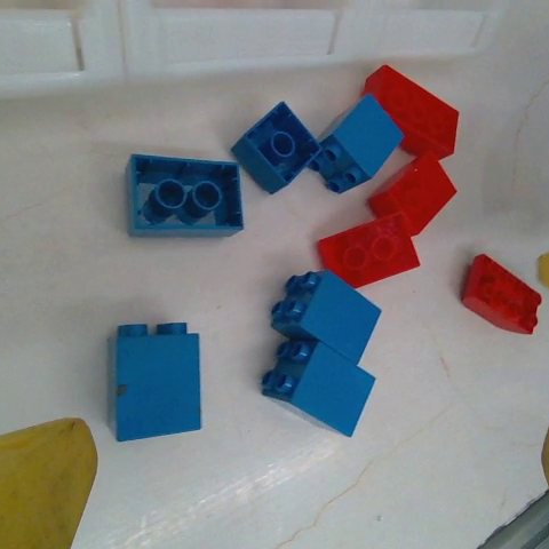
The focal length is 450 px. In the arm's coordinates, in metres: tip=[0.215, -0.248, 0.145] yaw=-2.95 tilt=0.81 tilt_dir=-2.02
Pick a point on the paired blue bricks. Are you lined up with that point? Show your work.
Paired blue bricks: at (321, 383)
Where the gripper would land if it went straight down: (185, 400)
Error right in the picture ≈ 0.063 m
Error up in the picture ≈ 0.004 m
Picture right, in the arm's axes = (cos(yaw), sin(yaw)) = (cos(-2.95), sin(-2.95)) = (-0.982, -0.190)
Picture up, in the arm's axes = (-sin(yaw), cos(yaw)) = (0.190, -0.982)
Move = error right × picture right + error up × picture up = 0.063 × (-0.982, -0.190) + 0.004 × (0.190, -0.982) = (-0.061, -0.016) m
Target = tip + move = (0.215, -0.248) + (-0.061, -0.016) = (0.154, -0.264) m
Distance to move = √((-0.061)² + (-0.016)²) = 0.063 m
Lined up (within 0.02 m)? 0.063 ≥ 0.02, so no
